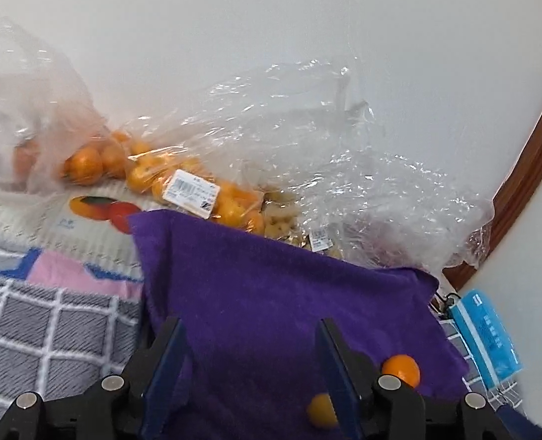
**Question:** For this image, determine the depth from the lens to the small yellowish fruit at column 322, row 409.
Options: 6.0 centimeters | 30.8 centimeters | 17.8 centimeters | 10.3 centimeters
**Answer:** 17.8 centimeters

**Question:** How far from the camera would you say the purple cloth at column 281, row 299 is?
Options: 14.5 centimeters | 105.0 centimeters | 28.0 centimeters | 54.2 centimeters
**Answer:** 28.0 centimeters

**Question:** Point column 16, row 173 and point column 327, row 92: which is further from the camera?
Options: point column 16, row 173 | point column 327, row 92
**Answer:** point column 327, row 92

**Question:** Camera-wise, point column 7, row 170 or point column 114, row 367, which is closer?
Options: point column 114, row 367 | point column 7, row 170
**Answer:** point column 114, row 367

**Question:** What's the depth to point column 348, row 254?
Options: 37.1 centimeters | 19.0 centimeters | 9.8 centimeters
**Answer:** 37.1 centimeters

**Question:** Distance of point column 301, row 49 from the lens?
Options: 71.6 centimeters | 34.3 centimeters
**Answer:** 34.3 centimeters

